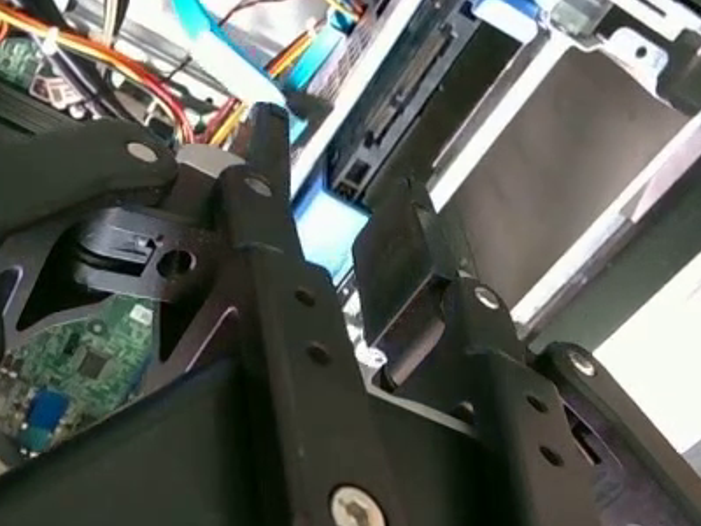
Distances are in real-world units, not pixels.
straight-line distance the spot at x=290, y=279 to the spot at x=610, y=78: 21.8 centimeters.
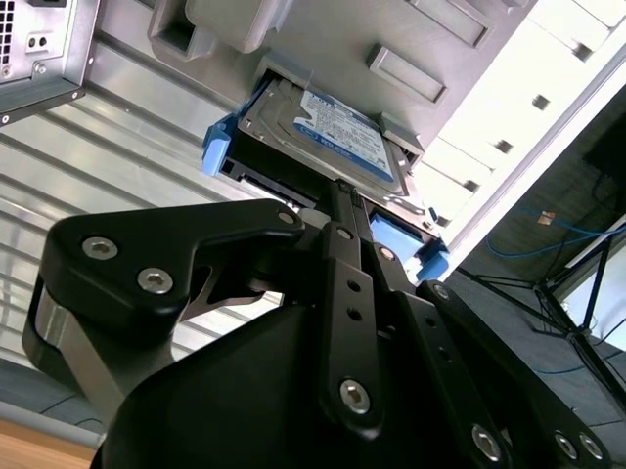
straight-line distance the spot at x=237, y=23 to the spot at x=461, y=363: 13.5 centimeters.
